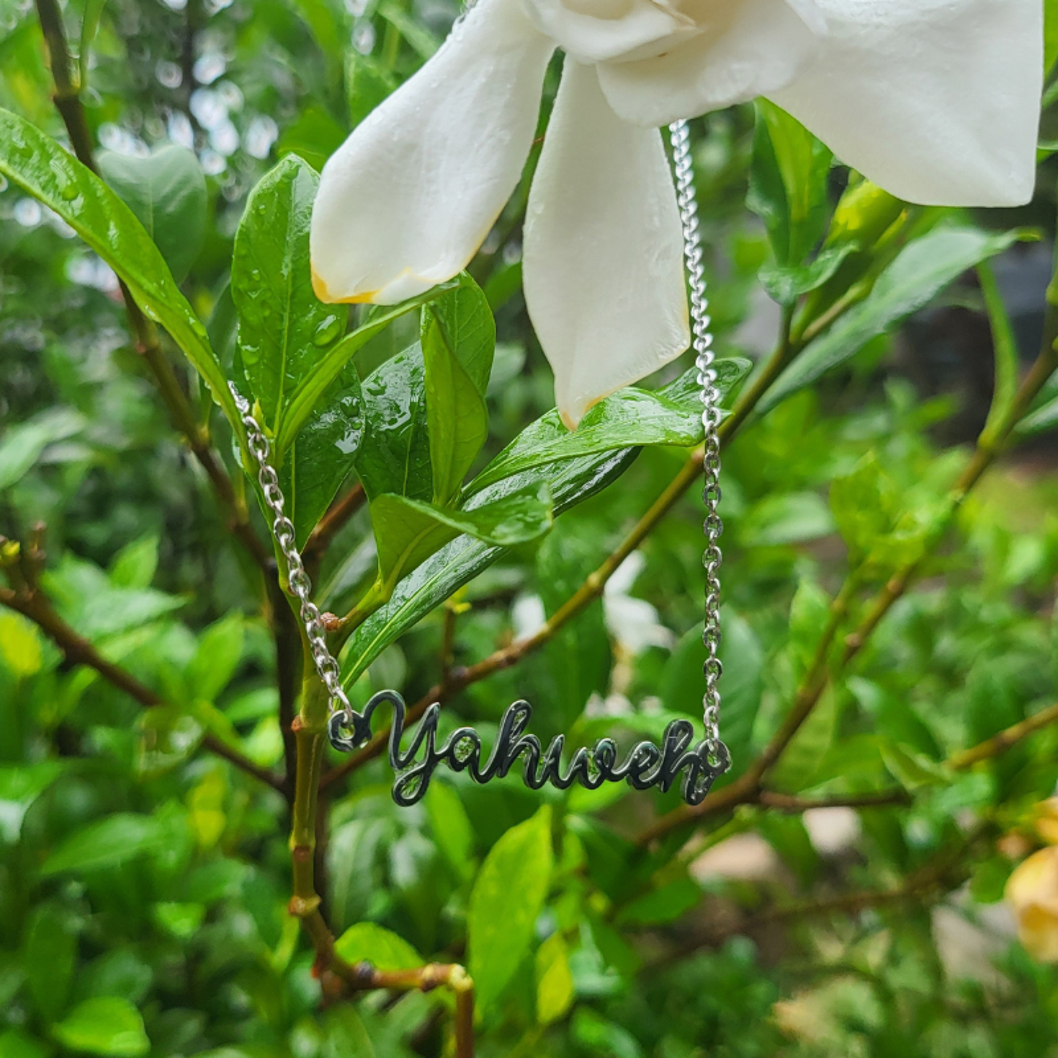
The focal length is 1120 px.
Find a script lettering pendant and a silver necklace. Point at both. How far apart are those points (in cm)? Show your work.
Script lettering pendant: at (534, 758), depth: about 13.9 cm
Silver necklace: at (520, 714), depth: about 13.6 cm
Difference across the image: about 0.6 cm
Depth difference = 13.9 - 13.6 = 0.3 cm
Distance = sqrt(difference across the image^2 + depth difference^2) = sqrt(0.6^2 + 0.3^2) = 0.7 cm
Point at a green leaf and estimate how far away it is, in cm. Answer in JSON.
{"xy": [472, 557], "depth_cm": 13.3}
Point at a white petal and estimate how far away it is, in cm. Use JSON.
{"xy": [602, 249], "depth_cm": 12.2}
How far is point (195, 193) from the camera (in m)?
0.18
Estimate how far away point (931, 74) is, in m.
0.12
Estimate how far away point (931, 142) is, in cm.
11.6
